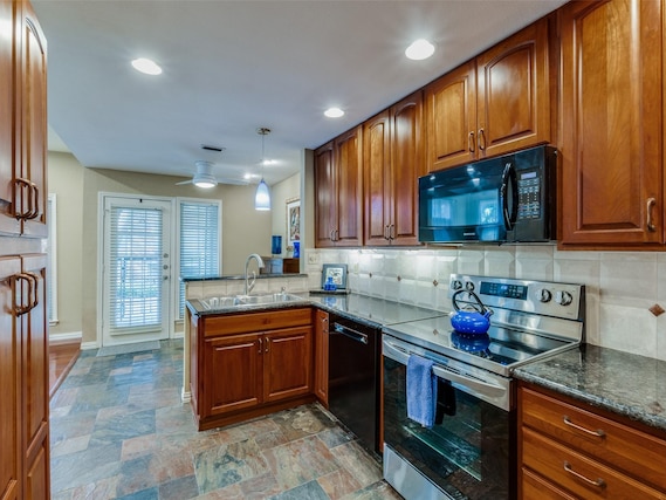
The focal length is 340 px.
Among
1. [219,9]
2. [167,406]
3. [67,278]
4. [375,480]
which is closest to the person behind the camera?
[219,9]

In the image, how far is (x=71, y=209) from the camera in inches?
188

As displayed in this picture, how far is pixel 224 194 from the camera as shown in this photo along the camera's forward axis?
5.51 metres

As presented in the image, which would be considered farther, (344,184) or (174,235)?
(174,235)

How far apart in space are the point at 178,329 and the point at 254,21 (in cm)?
464

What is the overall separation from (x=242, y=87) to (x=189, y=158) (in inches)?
86.5

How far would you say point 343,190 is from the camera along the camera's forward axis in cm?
312

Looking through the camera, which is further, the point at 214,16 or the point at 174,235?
the point at 174,235

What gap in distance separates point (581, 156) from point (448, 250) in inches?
41.2

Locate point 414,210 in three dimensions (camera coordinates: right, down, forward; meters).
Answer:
(0.56, -0.27, 2.30)

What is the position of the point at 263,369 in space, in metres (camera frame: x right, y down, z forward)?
(-0.54, 0.94, 2.68)

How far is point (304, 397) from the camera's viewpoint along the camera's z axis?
9.51 feet

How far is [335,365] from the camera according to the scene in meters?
2.51

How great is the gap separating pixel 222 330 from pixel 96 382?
200 centimetres

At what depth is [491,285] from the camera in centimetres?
199

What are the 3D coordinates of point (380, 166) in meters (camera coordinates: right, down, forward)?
(0.38, -0.65, 2.64)

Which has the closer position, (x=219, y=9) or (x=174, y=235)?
(x=219, y=9)

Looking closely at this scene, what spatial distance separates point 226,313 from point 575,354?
212 centimetres

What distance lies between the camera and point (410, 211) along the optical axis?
2339mm

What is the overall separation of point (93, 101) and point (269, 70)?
1461 millimetres

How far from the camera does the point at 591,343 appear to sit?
1589 millimetres

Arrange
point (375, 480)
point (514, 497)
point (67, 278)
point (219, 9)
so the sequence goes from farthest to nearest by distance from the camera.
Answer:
point (67, 278) > point (375, 480) > point (219, 9) > point (514, 497)

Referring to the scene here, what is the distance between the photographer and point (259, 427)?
2594 millimetres
